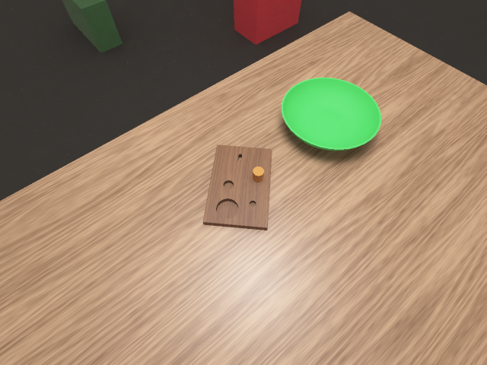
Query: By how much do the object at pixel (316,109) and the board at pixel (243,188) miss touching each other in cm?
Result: roughly 4.3 cm
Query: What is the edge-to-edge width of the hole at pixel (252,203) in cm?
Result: roughly 1.0 cm
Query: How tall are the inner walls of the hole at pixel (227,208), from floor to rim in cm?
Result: roughly 0.9 cm
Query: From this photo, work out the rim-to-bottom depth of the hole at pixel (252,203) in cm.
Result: roughly 0.7 cm
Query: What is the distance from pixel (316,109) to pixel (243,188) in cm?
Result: roughly 22.3 cm
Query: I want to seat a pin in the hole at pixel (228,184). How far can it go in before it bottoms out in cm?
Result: roughly 0.8 cm
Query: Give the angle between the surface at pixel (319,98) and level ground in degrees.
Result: roughly 32°
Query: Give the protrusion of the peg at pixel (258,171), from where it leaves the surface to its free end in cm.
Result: roughly 1.9 cm
